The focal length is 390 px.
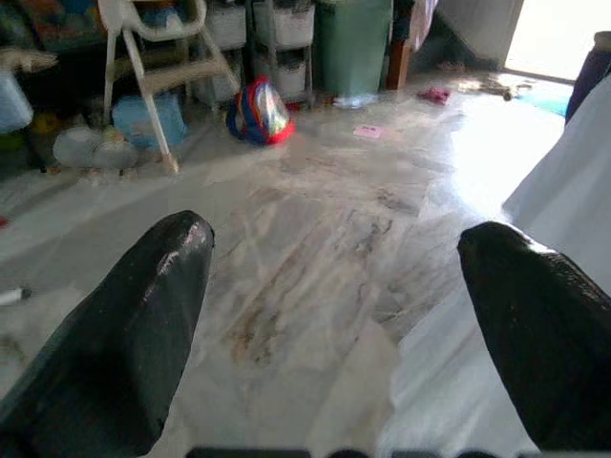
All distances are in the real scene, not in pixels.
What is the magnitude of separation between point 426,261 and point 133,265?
1131 millimetres

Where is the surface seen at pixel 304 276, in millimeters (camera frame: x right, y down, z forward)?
(-7, 141, 1102)

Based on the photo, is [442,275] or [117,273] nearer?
[117,273]

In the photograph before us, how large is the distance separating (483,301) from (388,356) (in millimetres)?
875

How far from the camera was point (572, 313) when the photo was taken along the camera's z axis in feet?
0.211

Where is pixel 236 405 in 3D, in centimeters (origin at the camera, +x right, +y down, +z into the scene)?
(-15.0, 38.2, 82.5)

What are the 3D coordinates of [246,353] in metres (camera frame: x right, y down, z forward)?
(-0.142, 0.301, 0.916)

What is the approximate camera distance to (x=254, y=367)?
889 millimetres

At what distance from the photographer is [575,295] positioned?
0.216 feet

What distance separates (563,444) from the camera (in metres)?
0.068

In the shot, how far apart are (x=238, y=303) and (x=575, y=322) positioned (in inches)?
39.88

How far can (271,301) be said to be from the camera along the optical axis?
40.86 inches

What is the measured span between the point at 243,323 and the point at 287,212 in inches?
18.74

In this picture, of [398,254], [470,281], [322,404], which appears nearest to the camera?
[470,281]

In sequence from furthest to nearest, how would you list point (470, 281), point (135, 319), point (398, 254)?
1. point (398, 254)
2. point (470, 281)
3. point (135, 319)

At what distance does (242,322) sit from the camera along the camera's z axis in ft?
3.225

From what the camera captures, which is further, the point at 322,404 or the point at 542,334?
the point at 322,404

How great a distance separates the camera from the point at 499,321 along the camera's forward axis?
0.271 ft

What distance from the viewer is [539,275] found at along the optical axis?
7.2 cm

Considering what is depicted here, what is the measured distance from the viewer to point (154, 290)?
0.068 m

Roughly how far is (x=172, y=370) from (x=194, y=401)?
858 millimetres

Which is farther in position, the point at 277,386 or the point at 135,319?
the point at 277,386

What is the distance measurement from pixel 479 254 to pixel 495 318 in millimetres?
16
